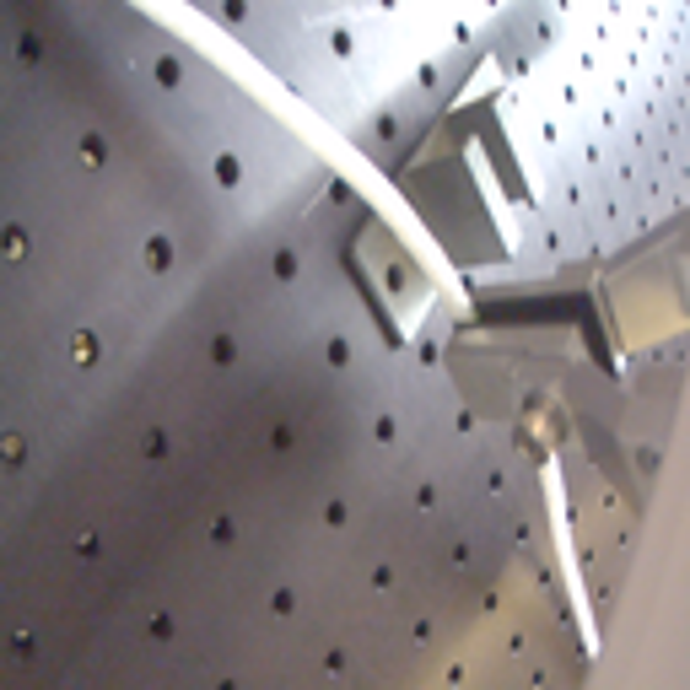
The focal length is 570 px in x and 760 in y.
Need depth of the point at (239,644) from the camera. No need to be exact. 6 in
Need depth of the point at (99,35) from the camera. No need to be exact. 5 in
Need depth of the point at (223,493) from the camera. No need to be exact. 6 in
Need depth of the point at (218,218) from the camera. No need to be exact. 6 in
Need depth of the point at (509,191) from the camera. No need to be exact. 7 in
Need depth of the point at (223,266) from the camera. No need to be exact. 6 in
